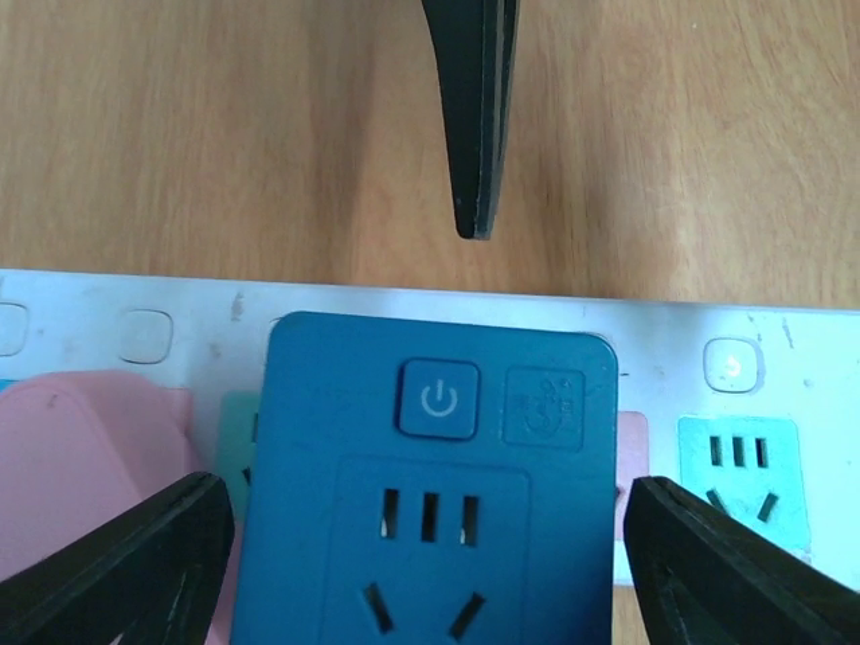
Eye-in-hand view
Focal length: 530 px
(1) Using camera axes x right, y down, z forward, what displacement in cm would take the gripper's fingertips to the dark blue plug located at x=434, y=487?
Solution: (0.1, -0.7, -1.2)
